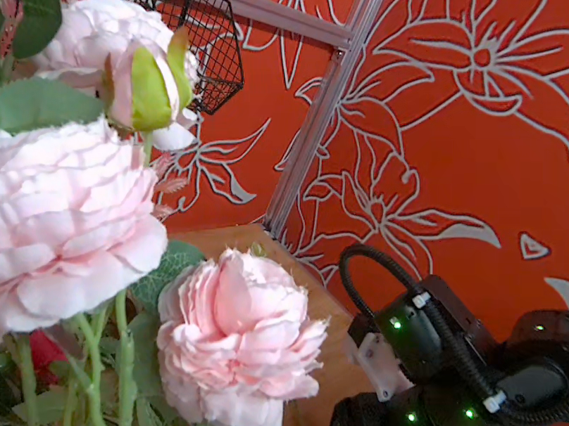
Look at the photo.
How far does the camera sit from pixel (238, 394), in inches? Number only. 7.4
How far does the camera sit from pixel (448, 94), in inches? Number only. 31.2
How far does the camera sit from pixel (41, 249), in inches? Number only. 4.9
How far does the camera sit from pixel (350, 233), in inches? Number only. 36.9
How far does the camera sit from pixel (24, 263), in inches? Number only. 4.8
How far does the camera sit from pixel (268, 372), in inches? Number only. 7.4
